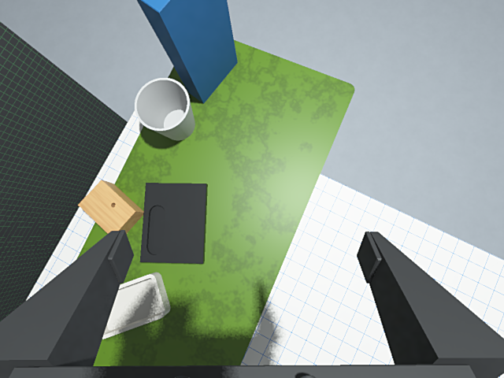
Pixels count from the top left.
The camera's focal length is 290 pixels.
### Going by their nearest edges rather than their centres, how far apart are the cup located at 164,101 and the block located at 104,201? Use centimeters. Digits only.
11

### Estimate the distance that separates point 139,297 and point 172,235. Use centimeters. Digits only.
11

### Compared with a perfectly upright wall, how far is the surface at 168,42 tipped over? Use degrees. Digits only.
0

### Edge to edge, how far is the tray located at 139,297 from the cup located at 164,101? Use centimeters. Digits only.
21

